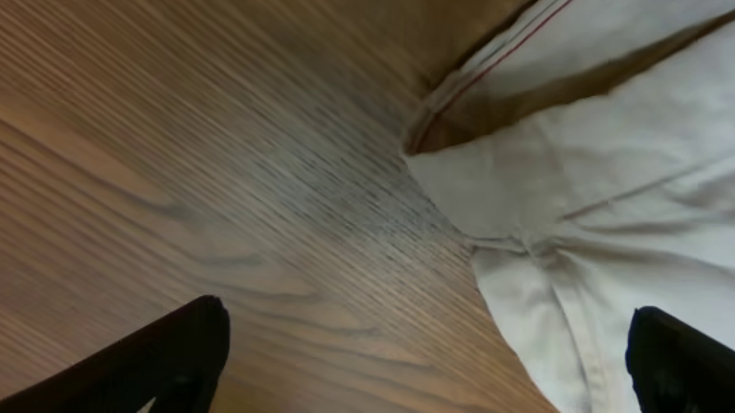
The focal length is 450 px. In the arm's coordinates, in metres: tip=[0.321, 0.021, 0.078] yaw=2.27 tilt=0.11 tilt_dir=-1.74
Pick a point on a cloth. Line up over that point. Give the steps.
Cloth: at (663, 188)
Going straight down, the gripper lands at: (445, 183)
Offset right in the image ≈ 0.080 m
Offset up in the image ≈ -0.001 m
Image right, in the arm's axes = (cos(yaw), sin(yaw)) = (cos(2.27), sin(2.27)) = (-0.644, 0.765)
Image up, in the arm's axes = (-sin(yaw), cos(yaw)) = (-0.765, -0.644)
Move = offset right × image right + offset up × image up = 0.080 × (-0.644, 0.765) + (-0.001) × (-0.765, -0.644) = (-0.051, 0.062) m
Target = tip + move = (0.321, 0.021) + (-0.051, 0.062) = (0.270, 0.083) m
Length of the move = √((-0.051)² + 0.062²) = 0.080 m
Already lined up (within 0.02 m)? 0.080 ≥ 0.02, so no
